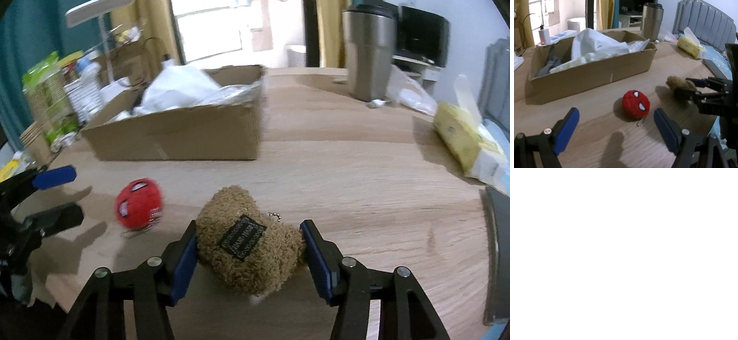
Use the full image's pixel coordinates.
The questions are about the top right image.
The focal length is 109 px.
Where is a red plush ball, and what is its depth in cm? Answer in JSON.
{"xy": [636, 106], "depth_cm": 15.4}
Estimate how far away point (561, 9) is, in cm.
180.9
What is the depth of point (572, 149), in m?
0.121
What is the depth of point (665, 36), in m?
0.442
